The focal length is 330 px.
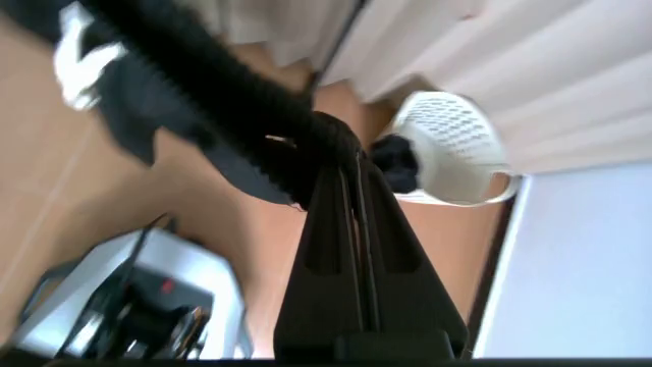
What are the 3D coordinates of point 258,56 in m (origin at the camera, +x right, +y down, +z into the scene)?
(-0.258, -0.505, 1.321)

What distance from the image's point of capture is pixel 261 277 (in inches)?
49.32

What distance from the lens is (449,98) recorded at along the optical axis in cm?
119.6

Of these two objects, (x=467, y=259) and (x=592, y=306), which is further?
(x=467, y=259)

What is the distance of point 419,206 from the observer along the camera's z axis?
1437 millimetres

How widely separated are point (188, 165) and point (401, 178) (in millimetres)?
769

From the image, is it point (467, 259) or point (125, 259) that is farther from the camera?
point (467, 259)

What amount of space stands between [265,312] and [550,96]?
3.872ft

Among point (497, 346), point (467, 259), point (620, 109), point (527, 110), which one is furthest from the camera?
point (467, 259)

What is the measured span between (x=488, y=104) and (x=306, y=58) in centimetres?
71.5

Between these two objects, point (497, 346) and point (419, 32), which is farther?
point (497, 346)

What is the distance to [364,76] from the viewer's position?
125.4 cm

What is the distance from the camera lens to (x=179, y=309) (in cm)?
100.3

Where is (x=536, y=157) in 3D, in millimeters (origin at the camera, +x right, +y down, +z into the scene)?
(854, -104, 1320)

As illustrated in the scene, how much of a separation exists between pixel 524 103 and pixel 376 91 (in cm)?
49.7

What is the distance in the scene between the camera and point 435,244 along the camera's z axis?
143.9 cm

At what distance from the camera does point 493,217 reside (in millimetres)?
1526

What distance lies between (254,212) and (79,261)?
0.555 m

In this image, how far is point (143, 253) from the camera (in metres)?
0.929

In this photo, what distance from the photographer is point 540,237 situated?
125.6cm

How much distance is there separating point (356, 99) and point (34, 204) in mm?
1228

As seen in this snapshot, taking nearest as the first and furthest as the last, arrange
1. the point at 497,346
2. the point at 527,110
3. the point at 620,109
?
the point at 620,109 < the point at 527,110 < the point at 497,346

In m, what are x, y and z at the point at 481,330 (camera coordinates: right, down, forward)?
(0.649, 0.604, 1.351)
